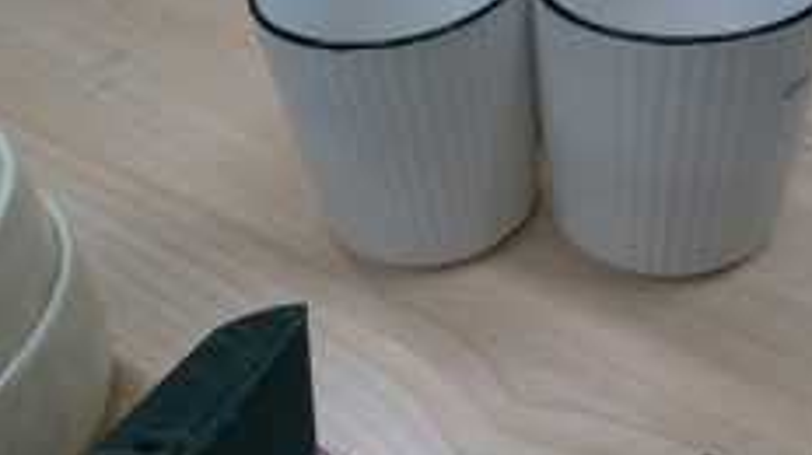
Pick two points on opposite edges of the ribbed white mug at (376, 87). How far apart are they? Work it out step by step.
Actual size: about 7.7 cm
Edges: (280, 94), (531, 78)
Apparent size = sqrt((531 - 280)^2 + (94 - 78)^2) = 252 px
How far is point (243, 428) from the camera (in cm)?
7.2
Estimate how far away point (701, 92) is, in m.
0.201
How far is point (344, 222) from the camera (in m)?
0.269
